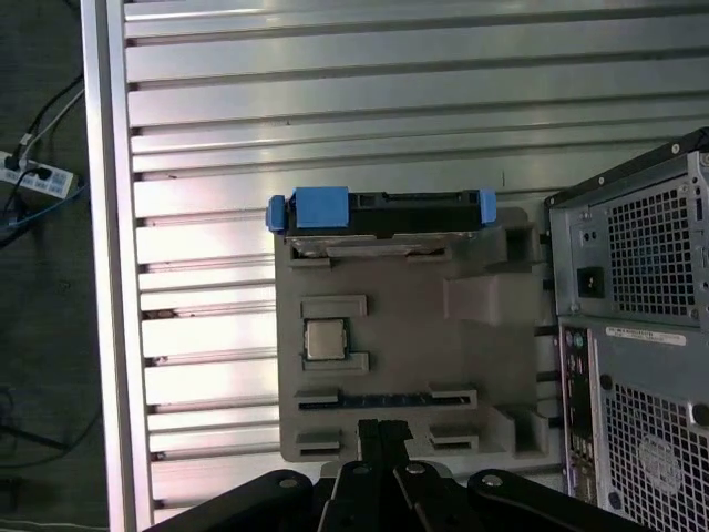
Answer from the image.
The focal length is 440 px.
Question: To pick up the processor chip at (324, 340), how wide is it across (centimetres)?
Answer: 3cm.

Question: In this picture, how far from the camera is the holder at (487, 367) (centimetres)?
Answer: 37cm.

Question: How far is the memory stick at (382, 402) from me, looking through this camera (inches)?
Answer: 14in.

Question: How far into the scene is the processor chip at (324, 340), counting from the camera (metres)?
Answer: 0.36m.

